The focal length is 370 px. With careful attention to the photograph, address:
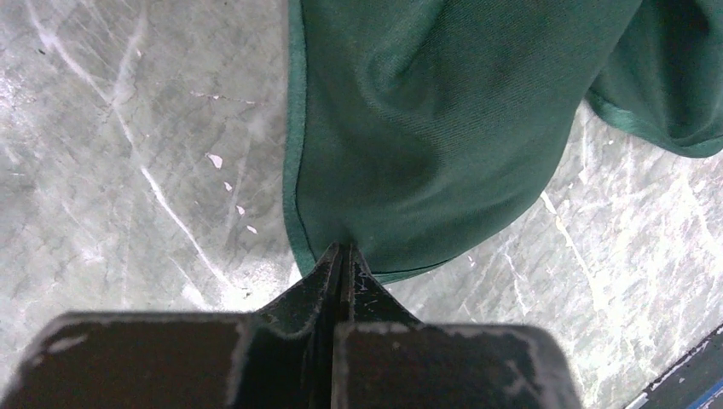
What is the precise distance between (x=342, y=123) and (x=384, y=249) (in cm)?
5.7

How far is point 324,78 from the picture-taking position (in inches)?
5.30

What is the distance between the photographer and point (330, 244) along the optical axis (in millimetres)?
151

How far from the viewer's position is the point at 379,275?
0.165 metres

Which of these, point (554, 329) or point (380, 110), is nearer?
point (380, 110)

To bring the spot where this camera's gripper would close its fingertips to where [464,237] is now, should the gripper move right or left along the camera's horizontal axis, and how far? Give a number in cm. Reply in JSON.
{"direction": "right", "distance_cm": 5.4}

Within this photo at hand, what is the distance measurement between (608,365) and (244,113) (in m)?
0.281

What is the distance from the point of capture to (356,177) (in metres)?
0.146

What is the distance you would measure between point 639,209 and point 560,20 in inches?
5.29

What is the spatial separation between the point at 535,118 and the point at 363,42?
7.2cm

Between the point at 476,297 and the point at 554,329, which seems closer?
the point at 476,297

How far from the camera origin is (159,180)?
5.11 inches

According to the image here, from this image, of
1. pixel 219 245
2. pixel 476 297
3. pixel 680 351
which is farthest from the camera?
pixel 680 351

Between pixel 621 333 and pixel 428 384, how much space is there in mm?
277

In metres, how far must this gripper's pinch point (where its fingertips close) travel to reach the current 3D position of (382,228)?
0.018

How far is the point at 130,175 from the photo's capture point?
0.127 metres

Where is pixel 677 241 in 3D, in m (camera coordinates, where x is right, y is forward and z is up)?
(0.196, 0.225, -0.021)

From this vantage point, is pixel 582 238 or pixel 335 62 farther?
pixel 582 238

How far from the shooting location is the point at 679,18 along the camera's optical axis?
16.3 cm

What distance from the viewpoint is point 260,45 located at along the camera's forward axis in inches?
4.91

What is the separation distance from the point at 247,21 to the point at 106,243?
0.093 meters

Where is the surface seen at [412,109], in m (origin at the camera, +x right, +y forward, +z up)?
(0.019, 0.136, 0.036)

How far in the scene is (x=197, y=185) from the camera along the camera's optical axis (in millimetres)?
134

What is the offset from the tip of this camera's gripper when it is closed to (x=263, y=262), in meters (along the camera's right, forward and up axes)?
(-0.034, 0.002, -0.006)

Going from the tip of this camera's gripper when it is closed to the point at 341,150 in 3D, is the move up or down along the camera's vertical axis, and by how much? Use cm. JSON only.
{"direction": "up", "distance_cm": 3.9}

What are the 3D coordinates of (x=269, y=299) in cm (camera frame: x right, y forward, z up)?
(-3.9, 15.9, -4.0)

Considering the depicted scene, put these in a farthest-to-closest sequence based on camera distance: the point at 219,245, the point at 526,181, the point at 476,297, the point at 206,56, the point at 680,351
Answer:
the point at 680,351 → the point at 476,297 → the point at 526,181 → the point at 219,245 → the point at 206,56
